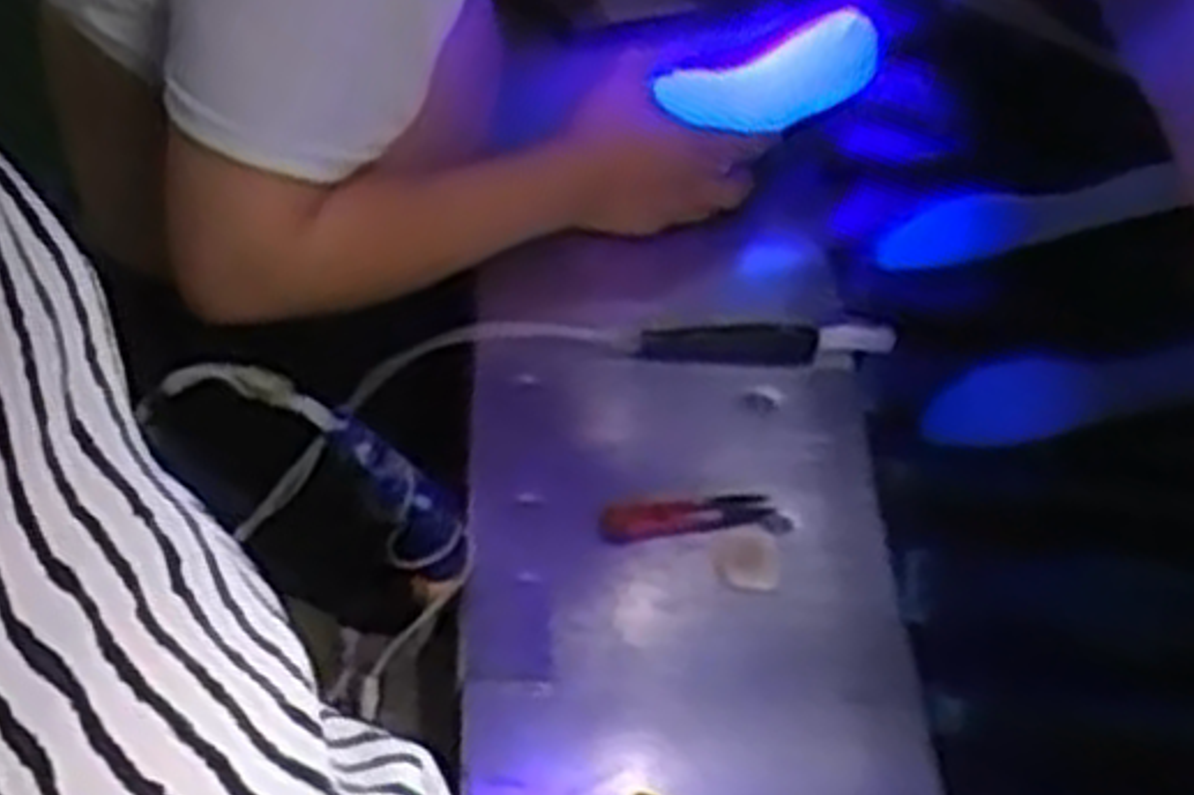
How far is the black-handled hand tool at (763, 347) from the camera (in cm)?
109.8
